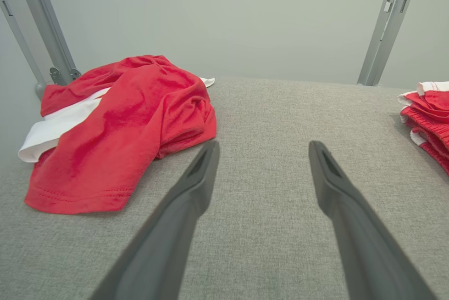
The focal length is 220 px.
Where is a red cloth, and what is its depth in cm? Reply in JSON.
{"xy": [152, 119], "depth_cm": 22.5}
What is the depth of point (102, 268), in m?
0.160
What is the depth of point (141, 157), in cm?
20.5
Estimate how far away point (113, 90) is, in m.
0.263
